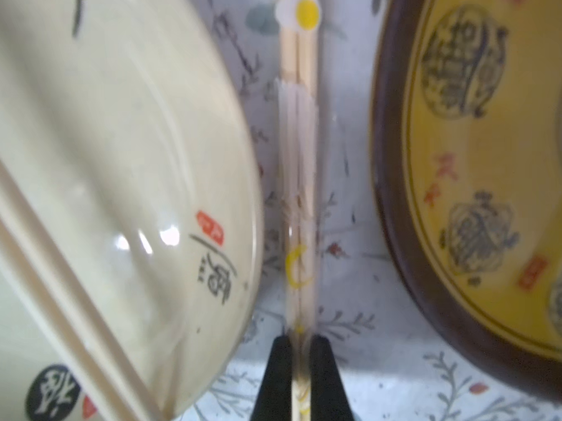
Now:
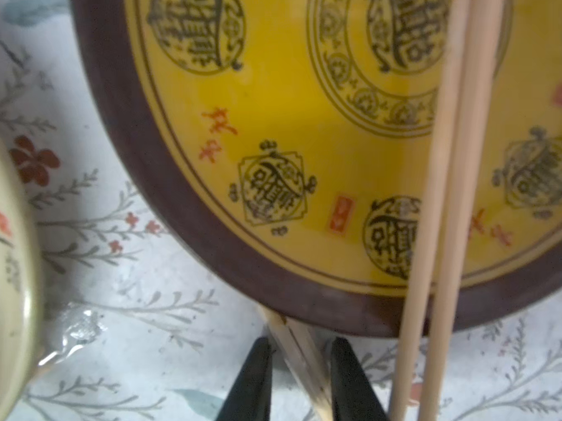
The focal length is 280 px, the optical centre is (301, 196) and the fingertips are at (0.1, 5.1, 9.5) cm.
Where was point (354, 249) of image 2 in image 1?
[537, 309]
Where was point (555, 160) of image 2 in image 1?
out of view
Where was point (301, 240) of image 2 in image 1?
[491, 294]
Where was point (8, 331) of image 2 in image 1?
[195, 328]
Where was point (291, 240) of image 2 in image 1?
[482, 292]
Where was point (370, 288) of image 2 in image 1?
[547, 350]
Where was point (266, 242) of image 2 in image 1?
[463, 291]
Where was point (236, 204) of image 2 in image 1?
[443, 250]
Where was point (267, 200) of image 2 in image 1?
[468, 249]
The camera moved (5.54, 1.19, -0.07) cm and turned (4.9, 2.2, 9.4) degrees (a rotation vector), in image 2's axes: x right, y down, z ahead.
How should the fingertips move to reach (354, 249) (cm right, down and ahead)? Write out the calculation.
In image 1: (537, 309)
Lens distortion: small
Corrected for the turn = (537, 309) rotated by (-4.9, -2.2, -9.4) degrees = (543, 294)
Shift in x = 543 - 354 = 189 px
Pixels from centre = 543 - 301 = 242 px
Depth = (focal length × move right - pixels from centre × move ahead) / shift = (280 × 5.54 - 242 × (-0.07)) / 189 = (1551.2 - (-16.94)) / 189 = 1568.14 / 189 = 8.3 cm
Right of the camera = (x - centre x) × depth / focal length = (354 - 301) × 8.3 / 280 = 1.6 cm
Down from the camera = (y - centre y) × depth / focal length = (249 - 196) × 8.3 / 280 = 1.6 cm
From the fingertips = (right, down, depth) - fingertips = (1.6, 1.6, 8.3) - (0.1, 5.1, 9.5) = (1.5, -3.5, -1.2) cm
Between the fingers? no
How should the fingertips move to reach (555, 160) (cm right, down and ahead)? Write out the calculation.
In image 1: out of view, so can't triangulate
Depth ≈ 8.1 cm
Right of the camera = (x - centre x) × depth / focal length = (555 - 301) × 8.1 / 280 = 7.3 cm
Down from the camera = (y - centre y) × depth / focal length = (160 - 196) × 8.1 / 280 = -1.0 cm
From the fingertips = (right, down, depth) - fingertips = (7.3, -1.0, 8.1) - (0.1, 5.1, 9.5) = (7.2, -6.1, -1.4) cm
Between the fingers? no
